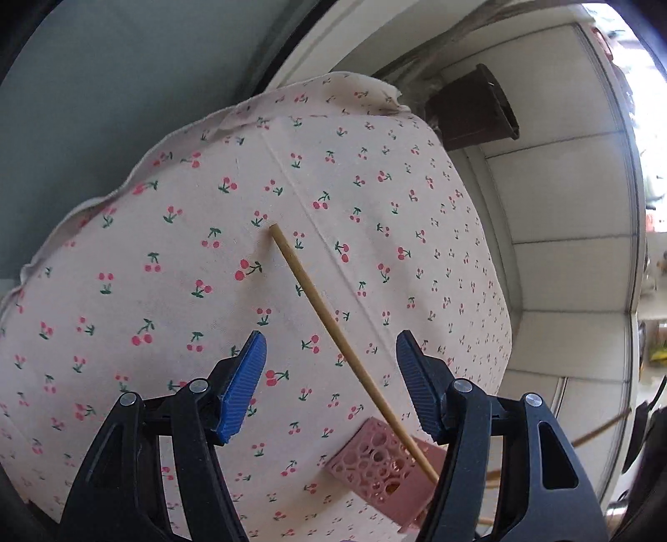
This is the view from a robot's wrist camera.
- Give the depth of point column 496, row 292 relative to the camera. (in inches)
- 14.9 in
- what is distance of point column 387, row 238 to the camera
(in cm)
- 23.5 cm
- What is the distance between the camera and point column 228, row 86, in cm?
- 14.0 cm
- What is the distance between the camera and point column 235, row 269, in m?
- 0.160 m
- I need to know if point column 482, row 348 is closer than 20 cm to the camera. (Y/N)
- N
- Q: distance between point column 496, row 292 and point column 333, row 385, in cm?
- 33.7 cm
